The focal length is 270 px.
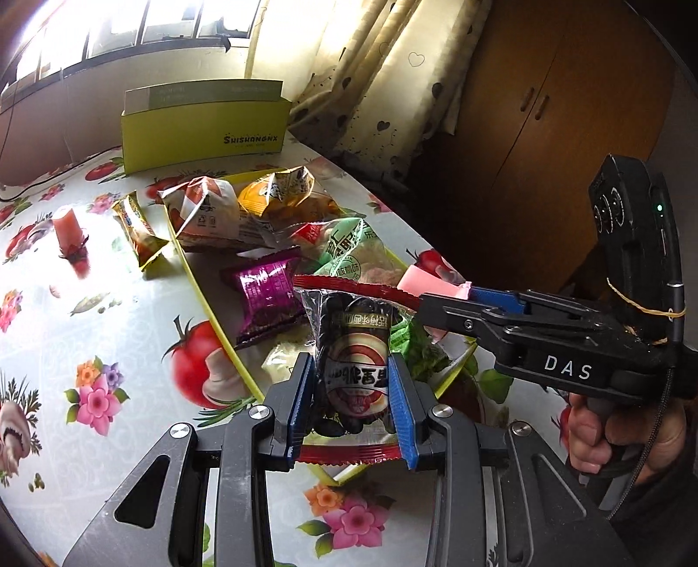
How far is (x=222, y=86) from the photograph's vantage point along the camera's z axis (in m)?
0.26

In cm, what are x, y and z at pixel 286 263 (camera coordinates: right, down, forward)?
(-4.2, -2.0, 18.2)

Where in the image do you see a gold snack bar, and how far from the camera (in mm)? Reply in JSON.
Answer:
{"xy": [135, 227], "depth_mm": 183}

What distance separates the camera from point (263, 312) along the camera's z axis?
159 millimetres

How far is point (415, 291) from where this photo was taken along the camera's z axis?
163 mm

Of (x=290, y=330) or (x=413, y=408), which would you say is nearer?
(x=413, y=408)

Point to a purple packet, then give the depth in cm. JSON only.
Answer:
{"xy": [268, 292], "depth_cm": 16.4}

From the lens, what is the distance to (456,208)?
2.879 feet

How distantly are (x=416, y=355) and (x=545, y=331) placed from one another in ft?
0.27

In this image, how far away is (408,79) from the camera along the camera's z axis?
612mm

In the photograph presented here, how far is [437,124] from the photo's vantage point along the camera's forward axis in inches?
30.48

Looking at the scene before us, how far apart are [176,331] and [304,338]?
9.4 cm

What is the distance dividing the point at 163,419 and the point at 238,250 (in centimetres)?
14.5

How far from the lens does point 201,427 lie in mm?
128

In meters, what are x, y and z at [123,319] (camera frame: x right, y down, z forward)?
(-0.169, 0.020, 0.149)

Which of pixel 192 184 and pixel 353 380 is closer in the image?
pixel 353 380

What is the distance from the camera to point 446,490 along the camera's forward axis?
0.05 metres

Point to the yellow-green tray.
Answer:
[205, 301]

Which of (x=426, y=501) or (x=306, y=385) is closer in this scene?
(x=306, y=385)

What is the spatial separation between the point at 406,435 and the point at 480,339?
0.223 ft

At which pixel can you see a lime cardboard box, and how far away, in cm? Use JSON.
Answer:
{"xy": [205, 131], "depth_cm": 30.4}
